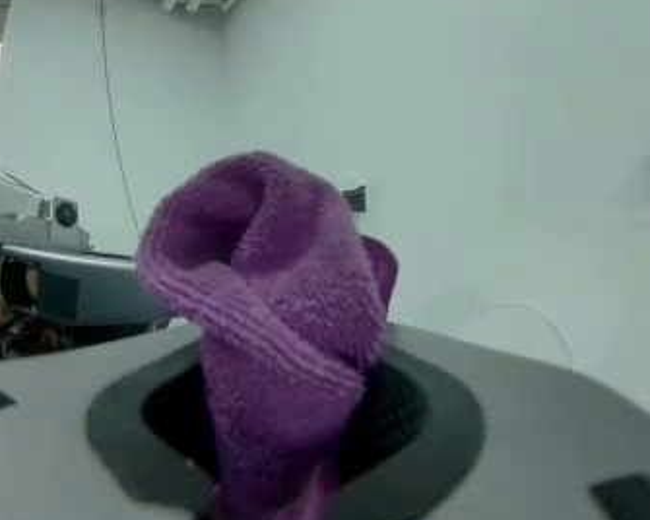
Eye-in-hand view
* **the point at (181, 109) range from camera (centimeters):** 157.7
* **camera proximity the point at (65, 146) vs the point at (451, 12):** point at (451, 12)
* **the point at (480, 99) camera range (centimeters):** 75.6
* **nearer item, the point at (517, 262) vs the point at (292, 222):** point at (292, 222)
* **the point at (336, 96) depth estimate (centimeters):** 112.1
